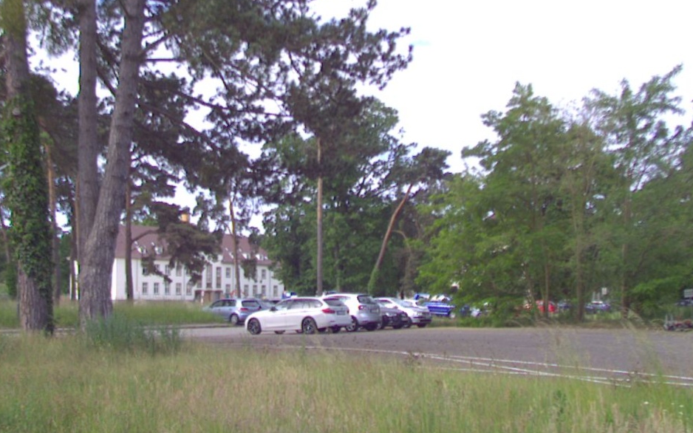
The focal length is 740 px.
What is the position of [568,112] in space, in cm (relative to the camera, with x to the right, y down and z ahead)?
(899, -409, 3164)

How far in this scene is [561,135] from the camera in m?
34.9

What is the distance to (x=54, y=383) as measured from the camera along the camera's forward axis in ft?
30.3

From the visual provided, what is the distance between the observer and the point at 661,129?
2980cm

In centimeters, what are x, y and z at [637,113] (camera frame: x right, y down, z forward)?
(1125, -384, 3033)

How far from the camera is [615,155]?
30.3 m

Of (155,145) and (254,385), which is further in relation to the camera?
(155,145)

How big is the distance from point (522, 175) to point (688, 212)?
7480 millimetres

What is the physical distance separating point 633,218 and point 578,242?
2.82 meters

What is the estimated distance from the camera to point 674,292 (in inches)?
1157

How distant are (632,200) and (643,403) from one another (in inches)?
917

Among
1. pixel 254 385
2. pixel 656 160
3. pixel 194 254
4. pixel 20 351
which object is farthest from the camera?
pixel 194 254

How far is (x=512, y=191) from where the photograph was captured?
31804 mm

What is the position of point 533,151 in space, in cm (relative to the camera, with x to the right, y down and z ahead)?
(794, -267, 3295)

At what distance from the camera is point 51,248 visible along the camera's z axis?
16341 millimetres

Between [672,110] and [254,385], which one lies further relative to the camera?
[672,110]

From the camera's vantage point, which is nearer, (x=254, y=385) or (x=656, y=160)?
(x=254, y=385)

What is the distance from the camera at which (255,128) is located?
70.8 feet

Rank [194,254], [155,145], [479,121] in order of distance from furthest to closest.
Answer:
[194,254]
[479,121]
[155,145]

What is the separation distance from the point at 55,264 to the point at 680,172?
2483cm

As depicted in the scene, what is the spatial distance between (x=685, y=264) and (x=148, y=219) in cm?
2879

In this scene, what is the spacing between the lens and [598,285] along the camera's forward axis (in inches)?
1278

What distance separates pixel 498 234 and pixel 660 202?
6.33 meters
